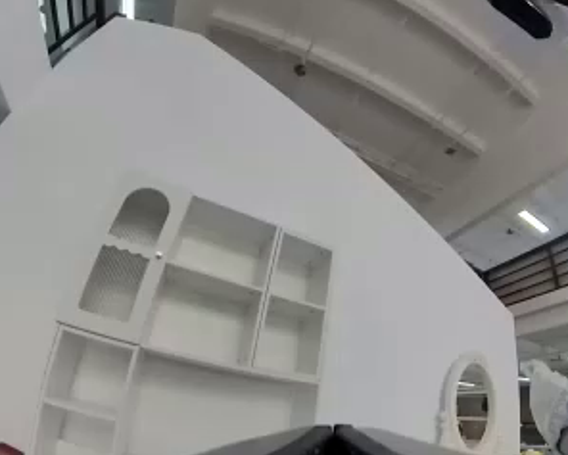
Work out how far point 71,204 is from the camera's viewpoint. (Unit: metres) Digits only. 1.308
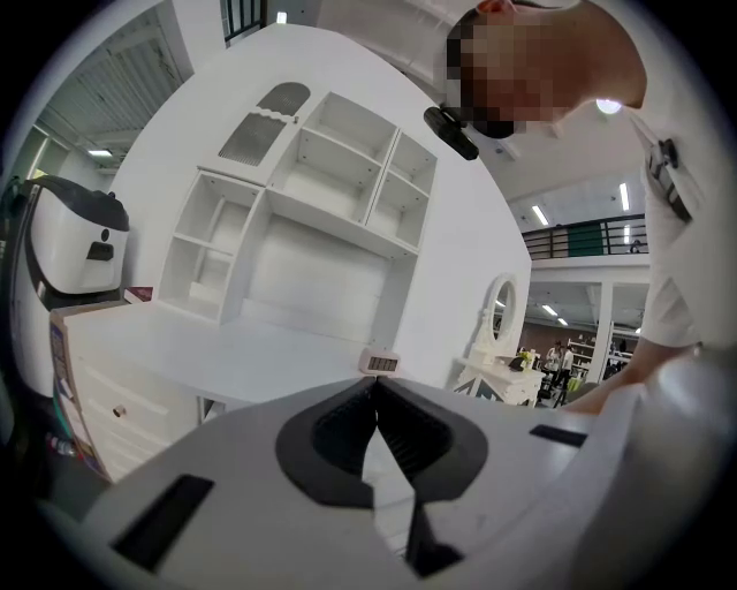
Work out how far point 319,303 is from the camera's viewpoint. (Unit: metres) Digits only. 0.875
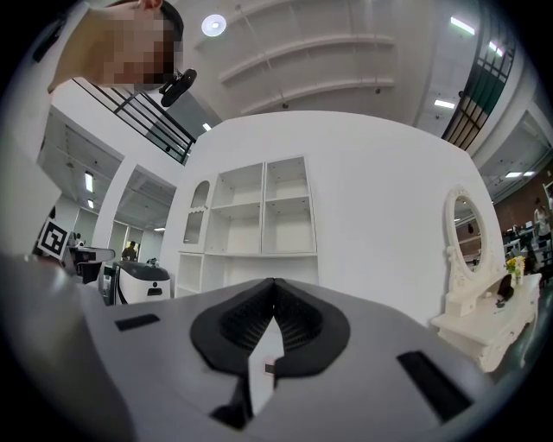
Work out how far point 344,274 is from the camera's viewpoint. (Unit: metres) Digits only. 0.677
